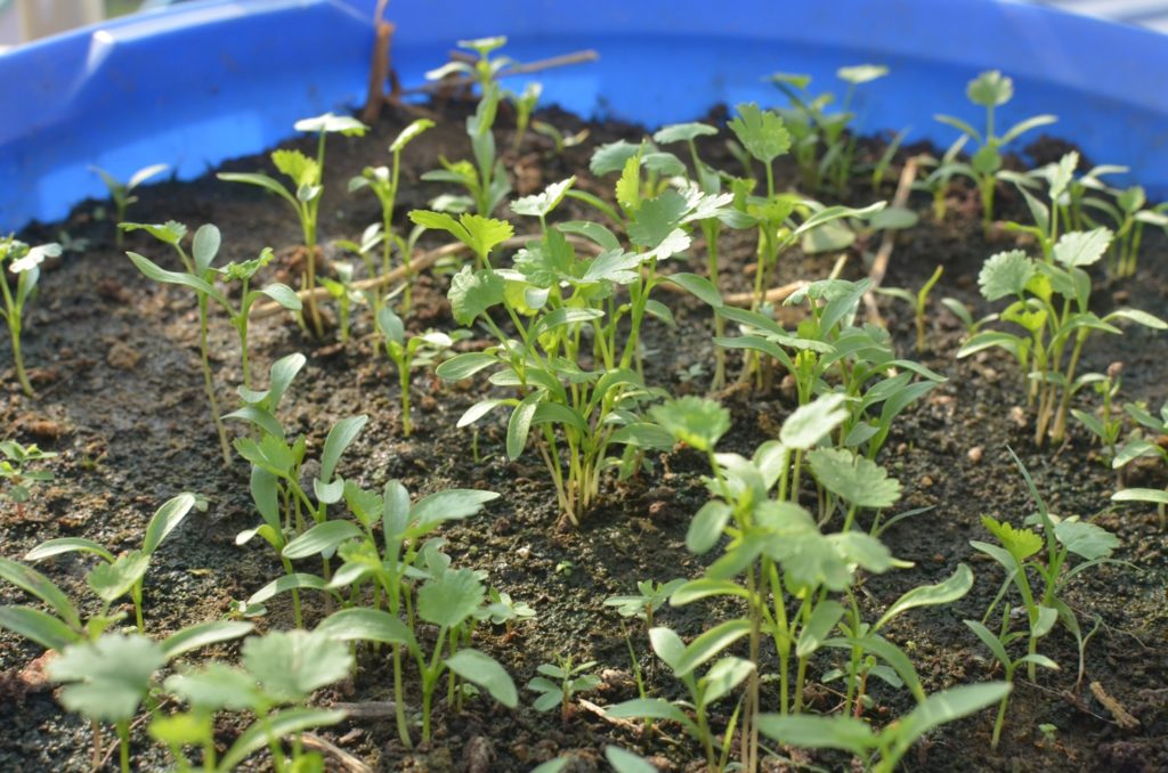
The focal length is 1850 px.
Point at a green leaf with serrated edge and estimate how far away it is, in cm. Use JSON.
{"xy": [106, 675], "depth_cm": 33.4}
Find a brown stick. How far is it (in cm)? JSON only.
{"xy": [507, 71], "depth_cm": 65.6}
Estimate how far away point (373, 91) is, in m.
0.651
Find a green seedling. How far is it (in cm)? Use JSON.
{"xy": [1041, 566], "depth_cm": 42.8}
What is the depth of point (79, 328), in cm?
54.1
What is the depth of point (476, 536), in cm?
46.3
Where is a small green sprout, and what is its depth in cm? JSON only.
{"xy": [303, 190], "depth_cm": 50.0}
